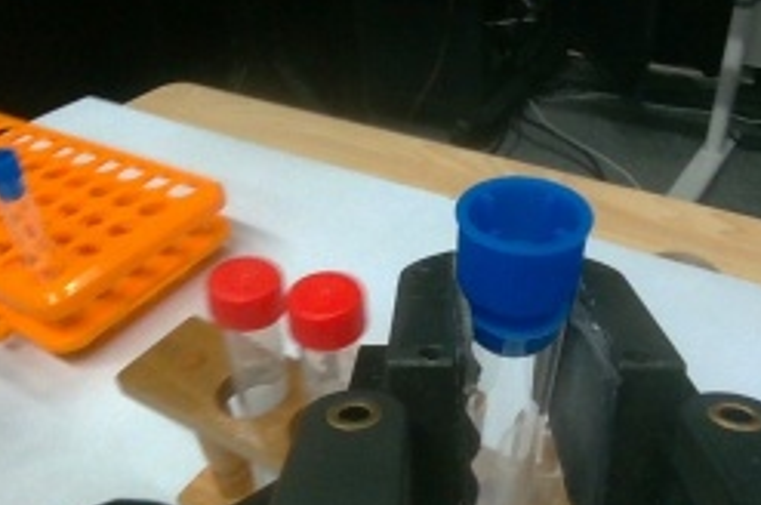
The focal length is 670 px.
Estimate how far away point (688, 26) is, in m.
2.025
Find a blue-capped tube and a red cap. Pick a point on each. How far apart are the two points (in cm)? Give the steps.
Blue-capped tube: pixel (525, 217), depth ≈ 7.1 cm
Red cap: pixel (325, 318), depth ≈ 16.7 cm
Offset across the image ≈ 4.1 cm
Depth offset = 16.7 − 7.1 = 9.6 cm
Total distance = √(offset across the image² + depth offset²) = √(4.1² + 9.6²) = 10.4 cm
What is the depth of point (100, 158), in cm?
42.4
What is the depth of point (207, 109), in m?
0.637
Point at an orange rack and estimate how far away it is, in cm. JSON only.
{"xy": [134, 223], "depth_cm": 36.4}
